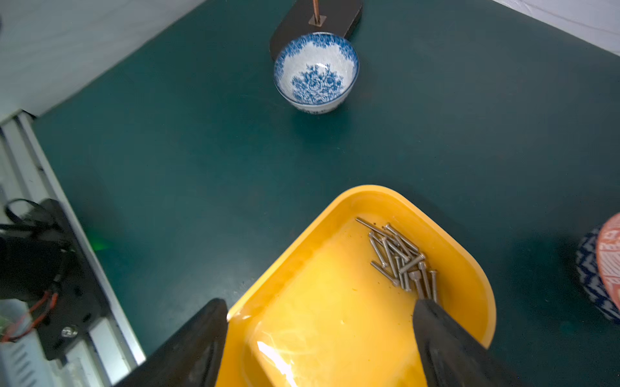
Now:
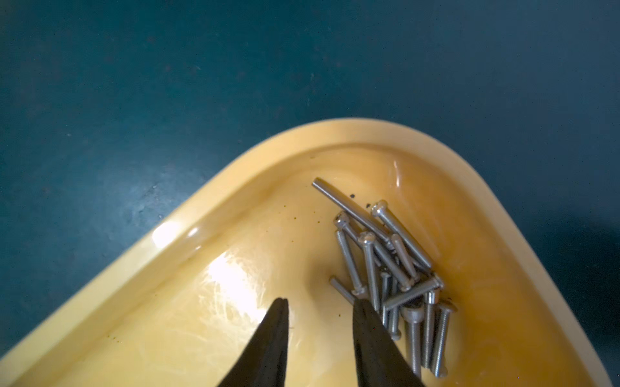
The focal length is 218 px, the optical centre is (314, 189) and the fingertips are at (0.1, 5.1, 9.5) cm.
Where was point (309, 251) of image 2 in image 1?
[358, 251]
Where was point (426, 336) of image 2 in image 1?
[426, 288]
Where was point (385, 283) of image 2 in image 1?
[397, 261]
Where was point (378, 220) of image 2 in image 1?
[388, 232]
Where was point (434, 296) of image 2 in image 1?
[424, 265]
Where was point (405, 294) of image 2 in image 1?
[408, 264]
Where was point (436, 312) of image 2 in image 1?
[428, 274]
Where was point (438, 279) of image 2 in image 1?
[422, 255]
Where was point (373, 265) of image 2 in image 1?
[389, 251]
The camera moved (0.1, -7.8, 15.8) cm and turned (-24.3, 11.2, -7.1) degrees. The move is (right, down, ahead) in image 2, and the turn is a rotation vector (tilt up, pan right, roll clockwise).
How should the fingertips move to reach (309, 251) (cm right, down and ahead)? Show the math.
Match in image 1: (358, 251)
Lens distortion: small
Corrected for the turn = (358, 251) rotated by (24.3, -11.2, 7.1) degrees = (312, 159)
Parallax in y = 159 - 251 = -92 px
Pixels from centre = 159 - 189 = -30 px
Depth = (focal length * move down - pixels from centre * move ahead) / parallax = (218 * (-7.8) - (-30) * 15.8) / (-92) = (-1700.4 - (-474)) / (-92) = -1226.4 / (-92) = 13.3 cm
Right of the camera ~ -0.3 cm
Down from the camera ~ 3.6 cm
From the fingertips = (right, down, depth) - fingertips = (-0.3, 3.6, 13.3) - (0.1, 5.1, 9.5) = (-0.4, -1.5, 3.8) cm
Between the fingers? no
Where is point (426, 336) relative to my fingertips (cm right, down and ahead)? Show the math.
Match in image 1: (426, 288)
Lens distortion: small
Corrected for the turn = (426, 288) rotated by (24.3, -11.2, 7.1) degrees = (363, 195)
Parallax in y = 195 - 336 = -141 px
Pixels from centre = 195 - 189 = 6 px
Depth = (focal length * move down - pixels from centre * move ahead) / parallax = (218 * (-7.8) - 6 * 15.8) / (-141) = (-1700.4 - 94.8) / (-141) = -1795.2 / (-141) = 12.7 cm
Right of the camera ~ 6.5 cm
Down from the camera ~ 8.0 cm
From the fingertips = (right, down, depth) - fingertips = (6.5, 8.0, 12.7) - (0.1, 5.1, 9.5) = (6.4, 2.9, 3.2) cm
Between the fingers? no
